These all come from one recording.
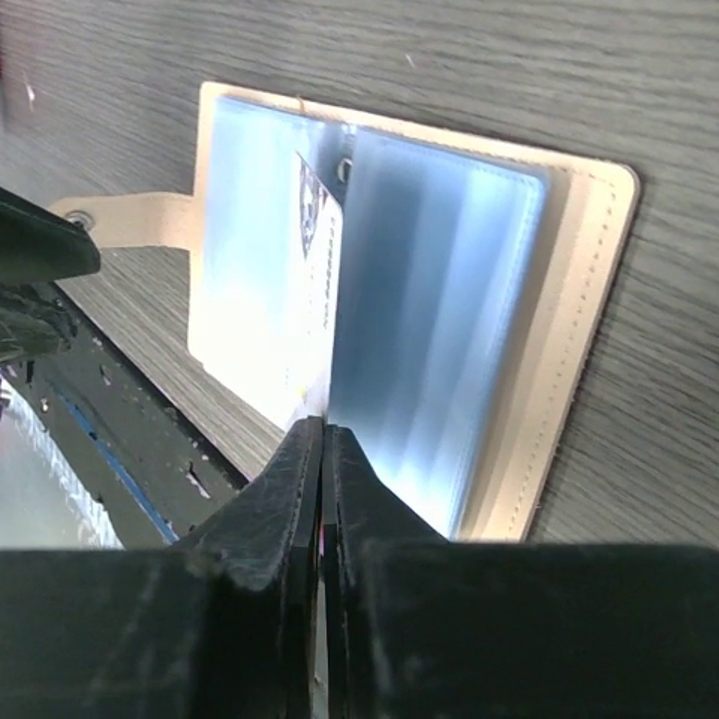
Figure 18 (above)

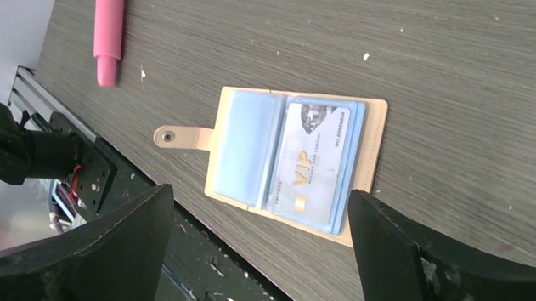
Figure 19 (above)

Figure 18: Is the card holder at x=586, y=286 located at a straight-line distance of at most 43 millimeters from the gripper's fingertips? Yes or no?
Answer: no
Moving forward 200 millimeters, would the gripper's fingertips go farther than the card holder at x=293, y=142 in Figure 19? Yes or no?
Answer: yes
